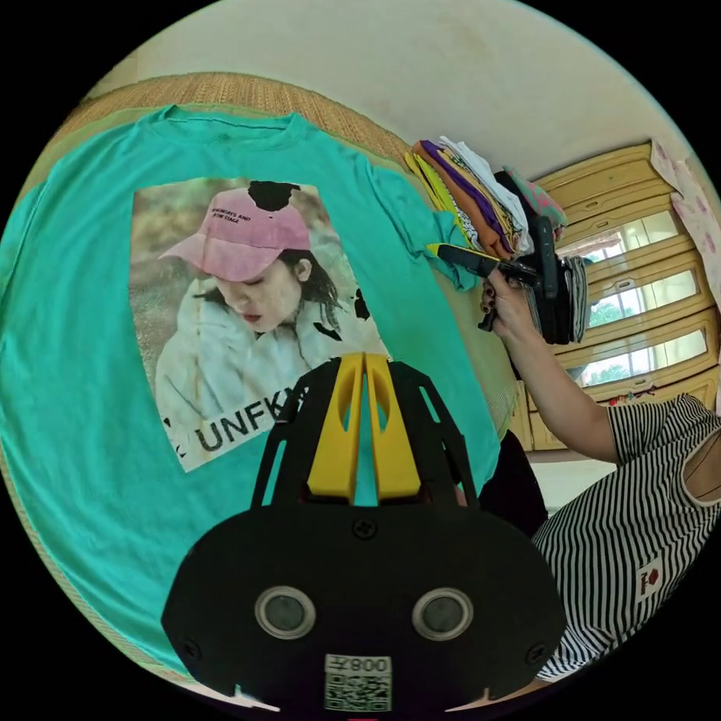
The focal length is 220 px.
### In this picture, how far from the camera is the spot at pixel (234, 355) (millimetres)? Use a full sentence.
Along the camera's viewing axis, the spot at pixel (234, 355) is 173 mm out.

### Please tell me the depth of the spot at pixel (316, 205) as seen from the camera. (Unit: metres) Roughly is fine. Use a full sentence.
The distance between the lens and the spot at pixel (316, 205) is 0.26 m.

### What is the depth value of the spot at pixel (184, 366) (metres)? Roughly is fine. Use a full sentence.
From the lens, the spot at pixel (184, 366) is about 0.15 m away.

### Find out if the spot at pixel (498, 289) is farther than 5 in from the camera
Yes.

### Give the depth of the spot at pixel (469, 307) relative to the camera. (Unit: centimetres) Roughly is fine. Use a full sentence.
The range from the camera to the spot at pixel (469, 307) is 51 cm.

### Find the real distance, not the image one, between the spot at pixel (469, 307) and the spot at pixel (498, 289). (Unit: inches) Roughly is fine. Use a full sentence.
The estimated distance from the spot at pixel (498, 289) to the spot at pixel (469, 307) is 10 in.

